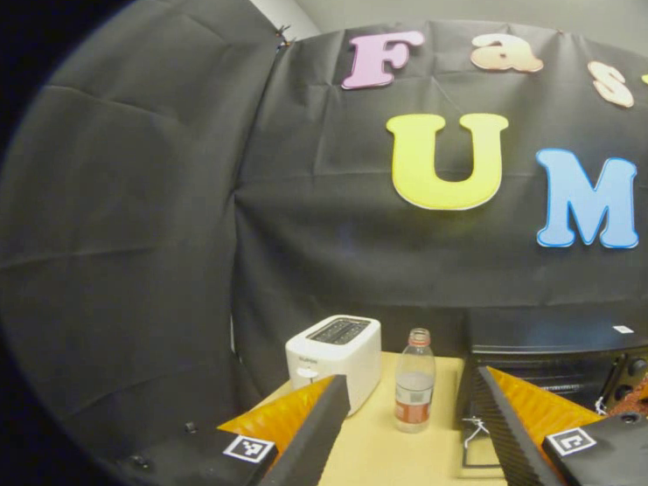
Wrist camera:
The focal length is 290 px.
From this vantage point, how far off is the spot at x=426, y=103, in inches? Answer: About 28.4 inches
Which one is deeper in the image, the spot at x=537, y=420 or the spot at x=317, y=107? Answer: The spot at x=317, y=107
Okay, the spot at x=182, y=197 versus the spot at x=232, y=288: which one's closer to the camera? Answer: The spot at x=182, y=197
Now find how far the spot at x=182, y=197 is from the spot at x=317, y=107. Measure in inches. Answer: About 21.4 inches
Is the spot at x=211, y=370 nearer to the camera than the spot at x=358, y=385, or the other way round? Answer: The spot at x=358, y=385
